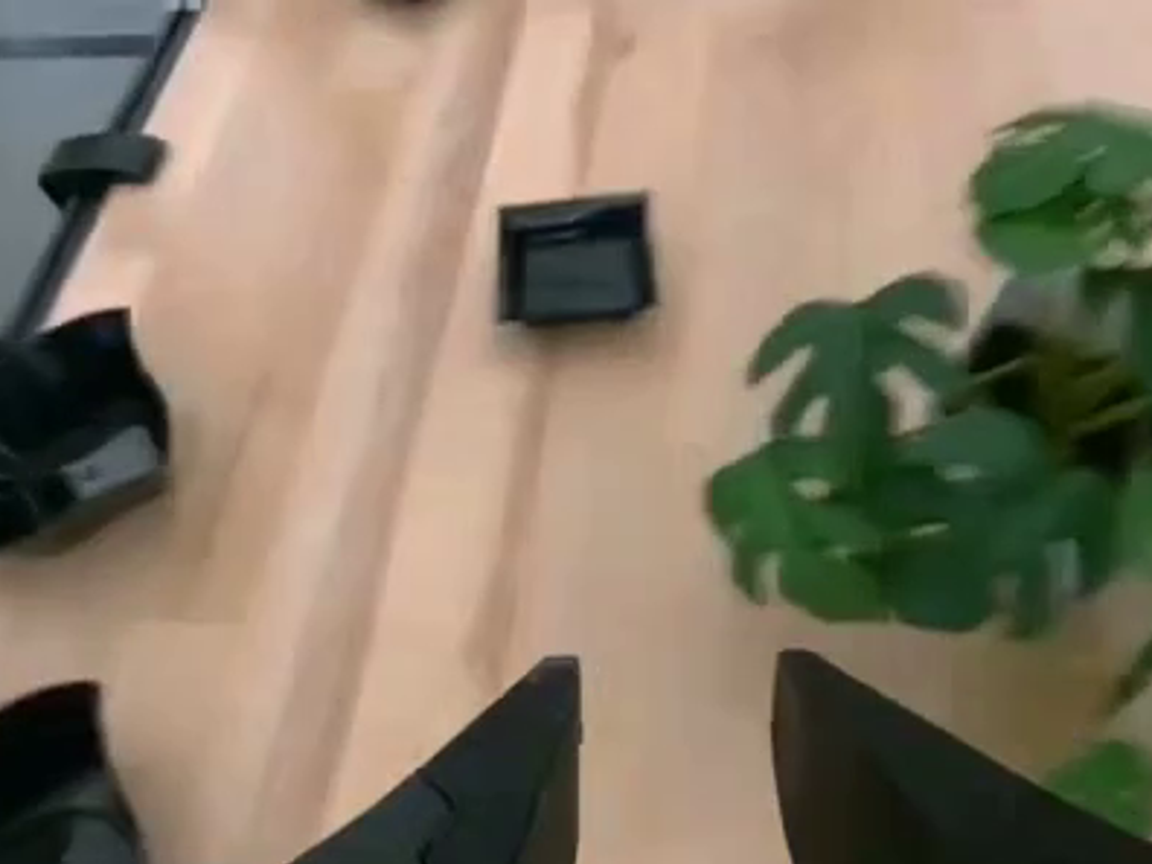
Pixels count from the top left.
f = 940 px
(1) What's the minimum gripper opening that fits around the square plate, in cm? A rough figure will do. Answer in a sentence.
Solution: The square plate measures 6 centimeters across.
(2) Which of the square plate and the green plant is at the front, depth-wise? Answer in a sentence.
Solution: Between the square plate and the green plant, the one that comes first in depth is the green plant.
